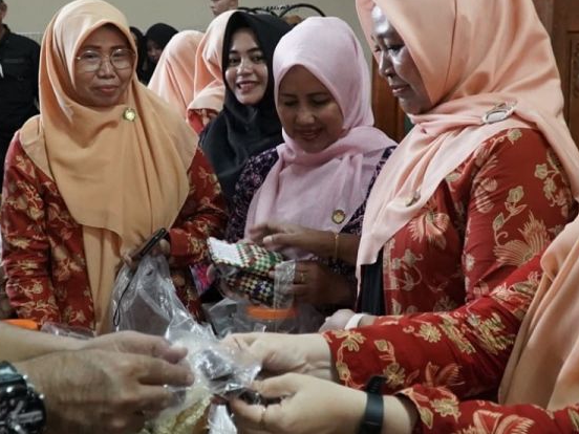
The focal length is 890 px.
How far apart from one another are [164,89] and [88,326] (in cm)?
229

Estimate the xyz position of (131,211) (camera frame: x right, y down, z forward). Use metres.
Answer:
(-0.49, -0.02, 2.70)

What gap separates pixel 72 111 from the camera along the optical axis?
276 cm

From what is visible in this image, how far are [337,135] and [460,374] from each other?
3.65 feet

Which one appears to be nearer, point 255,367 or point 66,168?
point 255,367

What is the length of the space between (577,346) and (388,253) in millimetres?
591

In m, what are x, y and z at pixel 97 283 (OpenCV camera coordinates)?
(-0.58, 0.20, 2.64)

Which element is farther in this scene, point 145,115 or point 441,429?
point 145,115

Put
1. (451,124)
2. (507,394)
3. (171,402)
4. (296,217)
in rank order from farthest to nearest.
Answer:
1. (296,217)
2. (451,124)
3. (507,394)
4. (171,402)

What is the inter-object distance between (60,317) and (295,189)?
0.79 meters

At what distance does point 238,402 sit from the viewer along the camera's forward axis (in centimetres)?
140

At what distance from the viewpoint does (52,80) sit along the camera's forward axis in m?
2.84

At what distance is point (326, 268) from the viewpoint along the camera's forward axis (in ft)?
7.92

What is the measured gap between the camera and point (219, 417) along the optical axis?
1.58 meters

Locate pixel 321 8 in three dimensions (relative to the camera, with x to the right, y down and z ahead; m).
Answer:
(0.30, -2.00, 8.53)

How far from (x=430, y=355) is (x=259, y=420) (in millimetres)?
445

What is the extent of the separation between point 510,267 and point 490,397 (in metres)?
0.25

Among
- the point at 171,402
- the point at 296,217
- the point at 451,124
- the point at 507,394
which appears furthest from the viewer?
the point at 296,217

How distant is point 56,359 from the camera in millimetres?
1137

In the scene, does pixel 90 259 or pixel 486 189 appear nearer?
pixel 486 189

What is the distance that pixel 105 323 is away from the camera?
2.62 metres

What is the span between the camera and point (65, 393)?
3.66ft

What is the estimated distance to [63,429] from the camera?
43.9 inches
